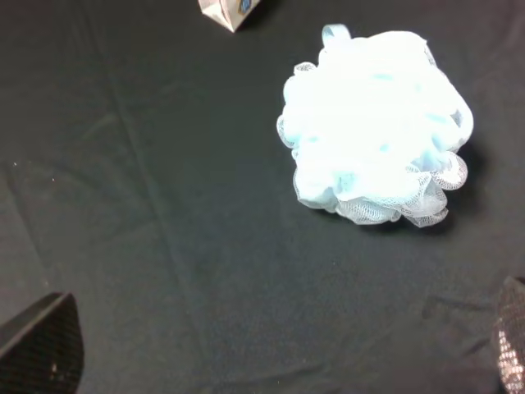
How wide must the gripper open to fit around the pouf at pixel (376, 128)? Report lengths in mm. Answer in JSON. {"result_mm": 136}
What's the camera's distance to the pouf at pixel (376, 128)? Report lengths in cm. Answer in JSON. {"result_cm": 32.9}
